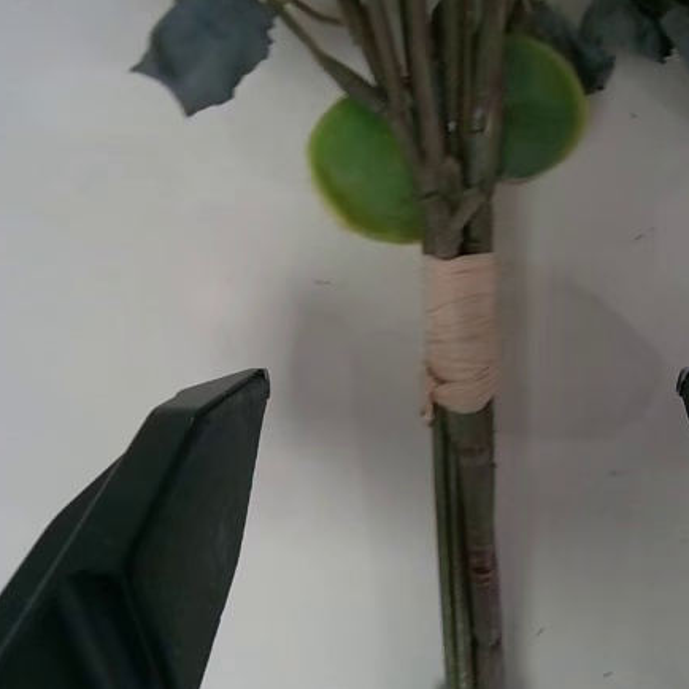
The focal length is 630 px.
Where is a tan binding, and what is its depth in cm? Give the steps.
Position in the image: (461, 327)
Edges: (461, 256), (461, 411)
Apparent size = 411 − 256 = 155 px
Actual size ≈ 2.7 cm
Distance from the camera = focal length × actual size ÷ apparent size = 630 × 2.7 ÷ 155 = 11.0 cm
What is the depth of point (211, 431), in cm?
7.8
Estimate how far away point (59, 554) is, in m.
0.061
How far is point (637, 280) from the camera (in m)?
0.123
